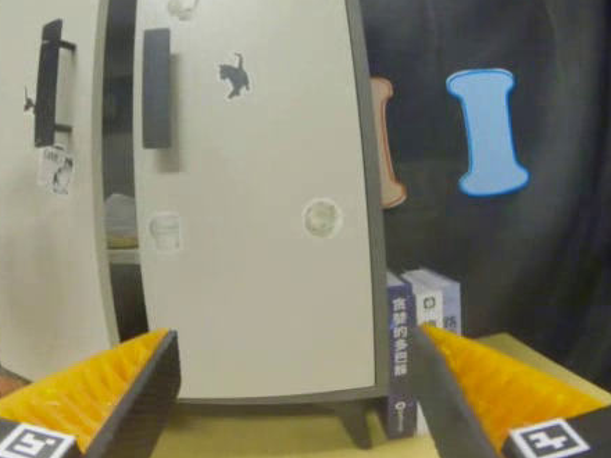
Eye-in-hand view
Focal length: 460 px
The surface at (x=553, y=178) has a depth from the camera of 93.5 centimeters.
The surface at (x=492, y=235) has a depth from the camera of 99.0 centimeters.
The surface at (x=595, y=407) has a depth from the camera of 9.0 centimeters.
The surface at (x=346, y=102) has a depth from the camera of 47.7 centimeters.
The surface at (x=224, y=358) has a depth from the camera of 50.0 centimeters.
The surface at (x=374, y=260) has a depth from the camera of 49.9 centimeters.
